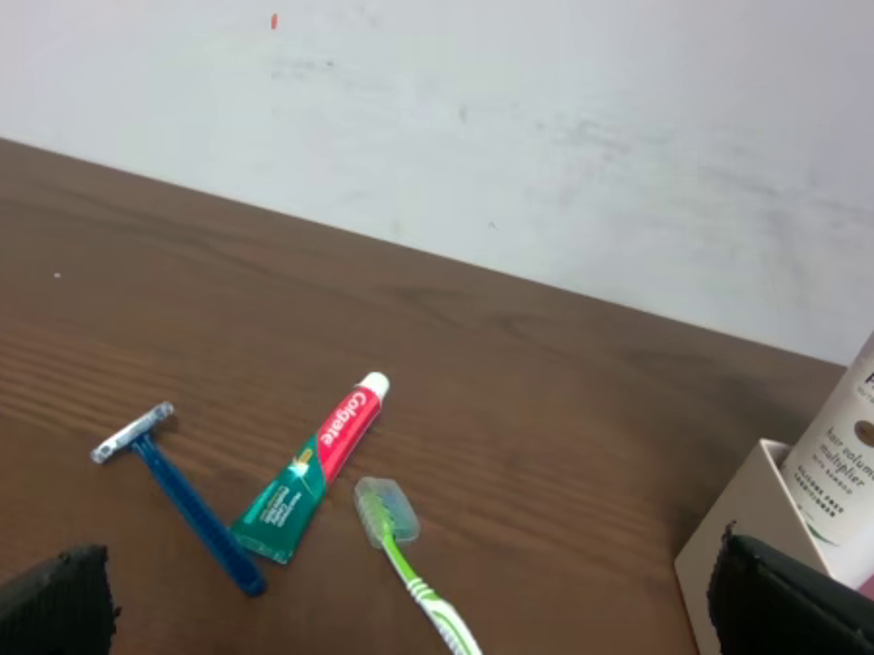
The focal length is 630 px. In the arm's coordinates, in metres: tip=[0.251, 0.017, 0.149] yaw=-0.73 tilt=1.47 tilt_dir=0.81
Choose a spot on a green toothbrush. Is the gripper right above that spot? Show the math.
Green toothbrush: pixel (444, 619)
Where the gripper would land: below the image
Error right in the image ≈ 0.061 m
Error up in the image ≈ 0.106 m
Image right, in the arm's axes = (cos(yaw), sin(yaw)) = (cos(-0.73), sin(-0.73)) = (0.745, -0.667)
Image up, in the arm's axes = (-sin(yaw), cos(yaw)) = (0.667, 0.745)
Move = error right · image right + error up · image up = 0.061 · (0.745, -0.667) + 0.106 · (0.667, 0.745) = (0.116, 0.038) m
Target = tip + move = (0.251, 0.017) + (0.116, 0.038) = (0.367, 0.055) m
Length of the move = √(0.116² + 0.038²) = 0.122 m
Lined up (within 0.02 m)? 0.122 ≥ 0.02, so no
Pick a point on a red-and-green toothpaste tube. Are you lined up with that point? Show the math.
Red-and-green toothpaste tube: pixel (314, 471)
Where the gripper would land: below the image
Error right in the image ≈ -0.005 m
Error up in the image ≈ 0.173 m
Image right, in the arm's axes = (cos(yaw), sin(yaw)) = (cos(-0.73), sin(-0.73)) = (0.745, -0.667)
Image up, in the arm's axes = (-sin(yaw), cos(yaw)) = (0.667, 0.745)
Move = error right · image right + error up · image up = -0.005 · (0.745, -0.667) + 0.173 · (0.667, 0.745) = (0.112, 0.132) m
Target = tip + move = (0.251, 0.017) + (0.112, 0.132) = (0.363, 0.149) m
Length of the move = √(0.112² + 0.132²) = 0.173 m
Lined up (within 0.02 m)? 0.173 ≥ 0.02, so no
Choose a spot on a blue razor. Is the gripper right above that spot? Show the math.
Blue razor: pixel (181, 499)
Where the gripper would land: below the image
Error right in the image ≈ -0.065 m
Error up in the image ≈ 0.150 m
Image right, in the arm's axes = (cos(yaw), sin(yaw)) = (cos(-0.73), sin(-0.73)) = (0.745, -0.667)
Image up, in the arm's axes = (-sin(yaw), cos(yaw)) = (0.667, 0.745)
Move = error right · image right + error up · image up = -0.065 · (0.745, -0.667) + 0.150 · (0.667, 0.745) = (0.052, 0.155) m
Target = tip + move = (0.251, 0.017) + (0.052, 0.155) = (0.303, 0.172) m
Length of the move = √(0.052² + 0.155²) = 0.163 m
Lined up (within 0.02 m)? 0.163 ≥ 0.02, so no
